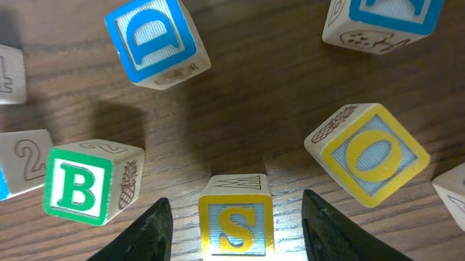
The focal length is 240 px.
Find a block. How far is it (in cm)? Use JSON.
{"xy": [360, 145], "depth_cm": 8.7}
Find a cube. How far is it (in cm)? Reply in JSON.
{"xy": [94, 166], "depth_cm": 9.8}
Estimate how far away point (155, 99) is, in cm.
12.5
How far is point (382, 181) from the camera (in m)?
0.087
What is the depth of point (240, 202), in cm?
9.3
